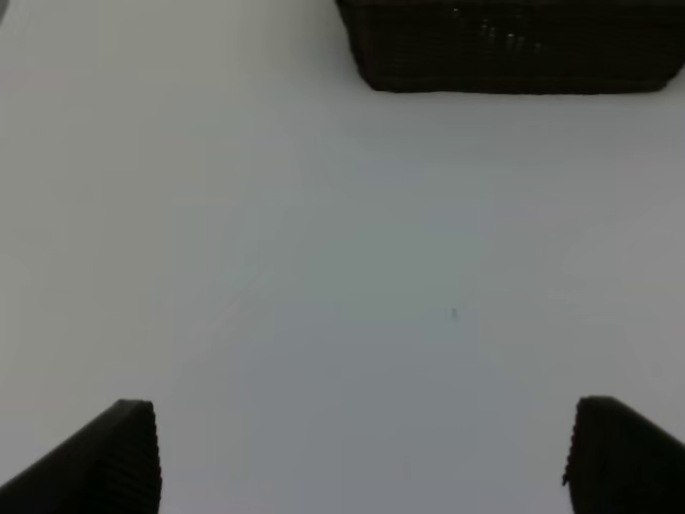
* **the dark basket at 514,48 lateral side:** Right
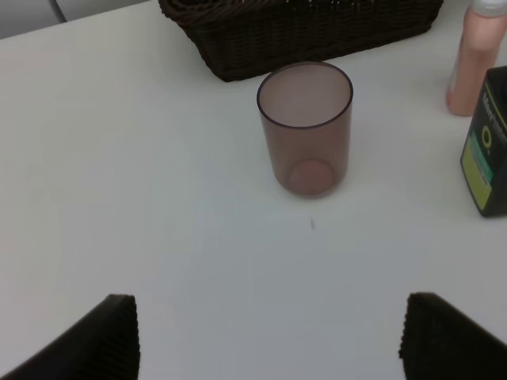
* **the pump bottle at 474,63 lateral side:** Right
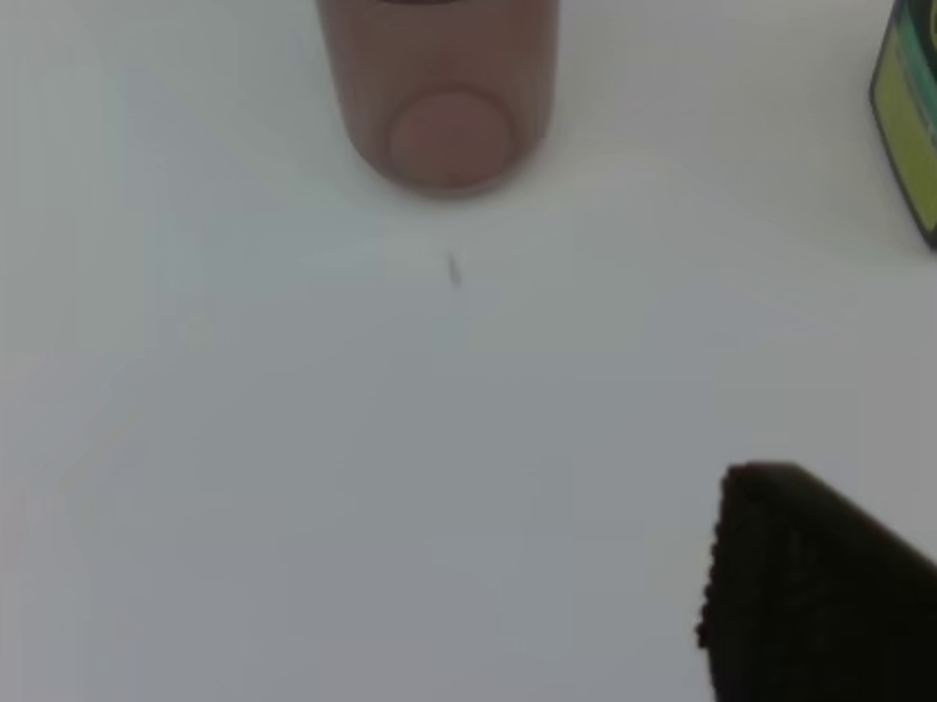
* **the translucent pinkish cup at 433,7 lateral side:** Right
